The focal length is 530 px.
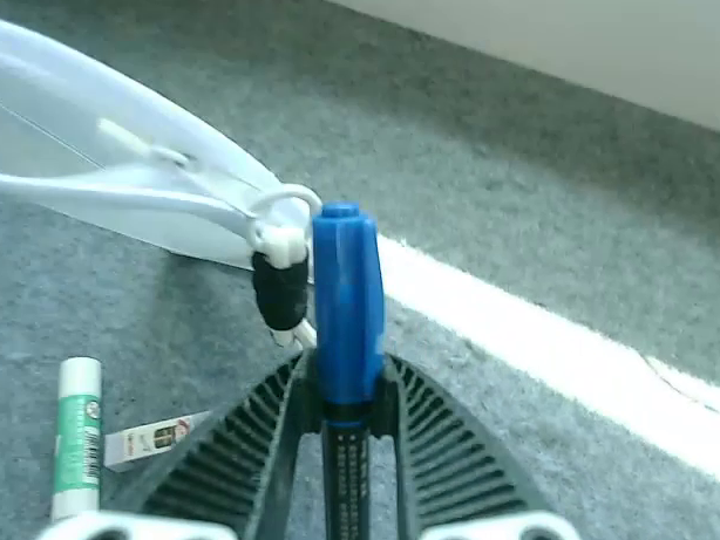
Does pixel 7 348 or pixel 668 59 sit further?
pixel 668 59

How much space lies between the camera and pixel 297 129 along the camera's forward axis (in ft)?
1.32

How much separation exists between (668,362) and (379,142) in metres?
0.24

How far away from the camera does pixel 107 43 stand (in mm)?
459

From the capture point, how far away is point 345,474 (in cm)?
12.2

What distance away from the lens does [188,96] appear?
422 millimetres

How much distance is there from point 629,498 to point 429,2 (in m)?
0.41

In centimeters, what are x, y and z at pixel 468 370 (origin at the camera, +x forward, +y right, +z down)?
(29.3, 6.0, 5.6)

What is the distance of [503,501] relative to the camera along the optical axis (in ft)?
0.27

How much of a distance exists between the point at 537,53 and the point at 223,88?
0.27 m

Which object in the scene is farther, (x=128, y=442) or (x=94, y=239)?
(x=94, y=239)

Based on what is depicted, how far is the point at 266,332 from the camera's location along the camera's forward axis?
30.6 centimetres

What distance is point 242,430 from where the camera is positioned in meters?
0.10

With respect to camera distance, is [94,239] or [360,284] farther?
[94,239]

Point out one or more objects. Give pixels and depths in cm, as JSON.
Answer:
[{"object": "blue marker", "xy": [348, 294], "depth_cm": 11.3}]

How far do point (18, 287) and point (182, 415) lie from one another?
14.0 centimetres

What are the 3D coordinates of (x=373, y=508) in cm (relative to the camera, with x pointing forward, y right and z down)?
(25.5, 0.7, 11.5)

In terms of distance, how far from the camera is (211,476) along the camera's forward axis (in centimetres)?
8.6
